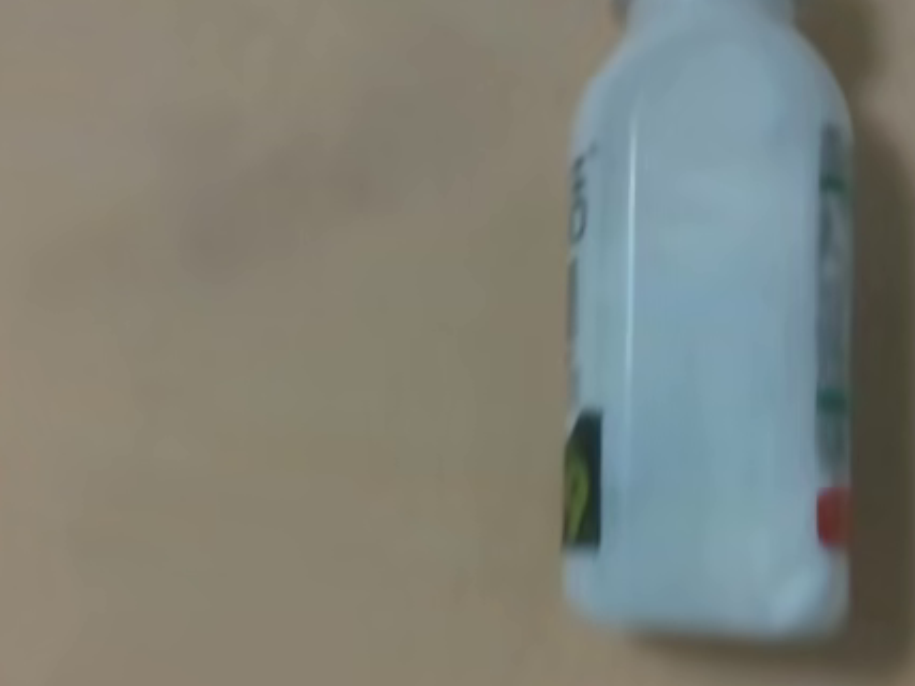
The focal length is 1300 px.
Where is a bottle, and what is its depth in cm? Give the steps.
Pixel: (710, 154)
Endpoints: (569, 287), (849, 291)
Size in pixels = sqrt((849 - 569)**2 + (291 - 287)**2) = 280 px
Actual size ~ 5.5 cm
Depth = focal length * actual size / size in pixels = 1300 * 5.5 / 280 = 25.5 cm
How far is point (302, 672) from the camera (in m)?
0.303
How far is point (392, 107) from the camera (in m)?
0.311
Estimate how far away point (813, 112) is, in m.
0.254
